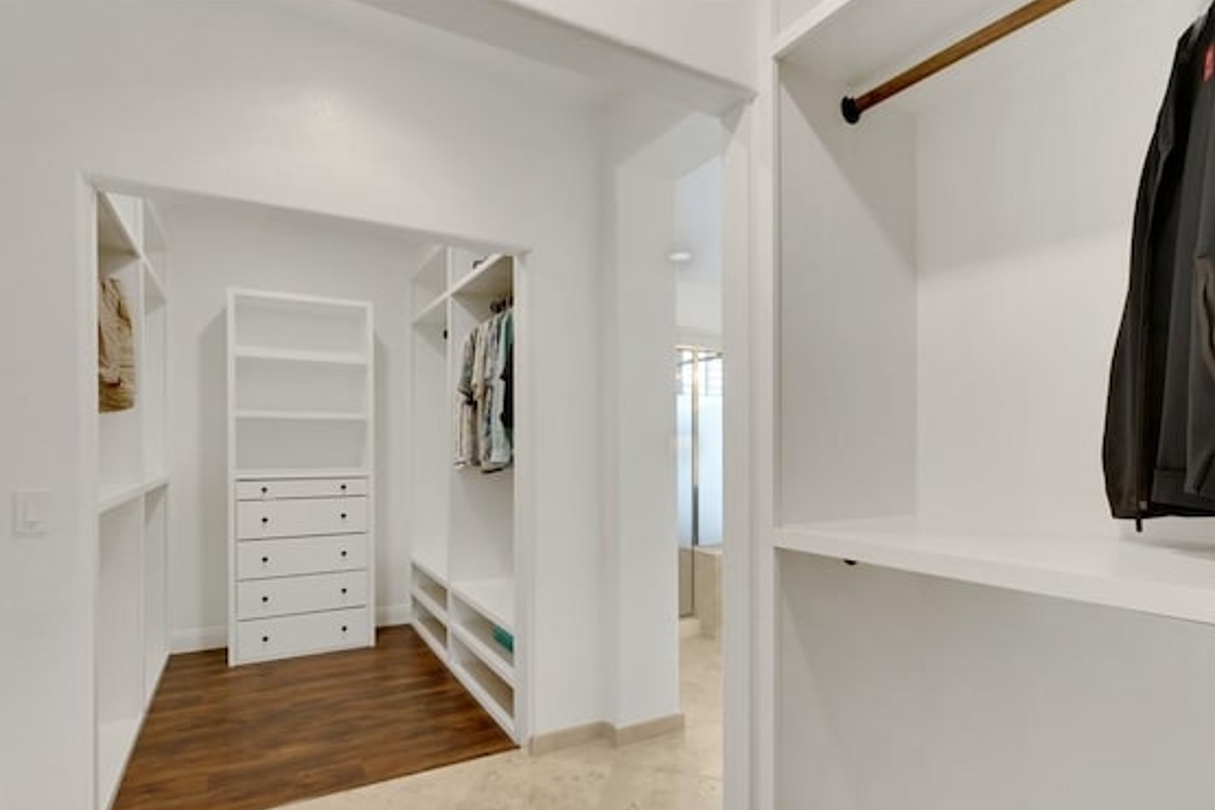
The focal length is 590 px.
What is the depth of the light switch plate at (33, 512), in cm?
159.9
